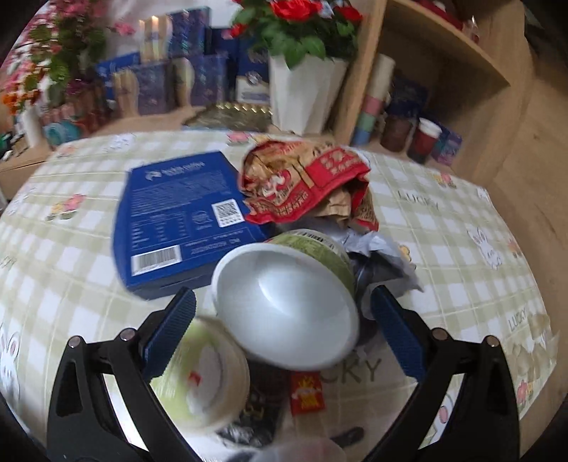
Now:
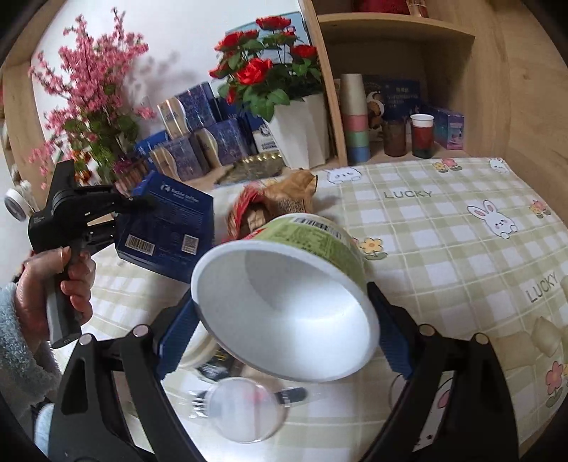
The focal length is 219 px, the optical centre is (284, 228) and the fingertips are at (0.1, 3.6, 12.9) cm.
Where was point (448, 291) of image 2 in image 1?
[464, 312]
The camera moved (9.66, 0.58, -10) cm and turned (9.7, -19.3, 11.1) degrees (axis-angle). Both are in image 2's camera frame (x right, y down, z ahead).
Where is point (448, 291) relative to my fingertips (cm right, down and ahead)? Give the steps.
In image 1: (464, 312)
Lens distortion: too large to triangulate
Depth ≈ 18.0 cm
Right of the camera ≈ 17.7 cm
Down from the camera ≈ 6.8 cm
Offset = (right, down, depth) − fingertips = (17.7, 6.8, 18.0) − (0.1, 3.6, 12.9) = (17.6, 3.2, 5.1) cm
Is that point where the fingertips would close? no
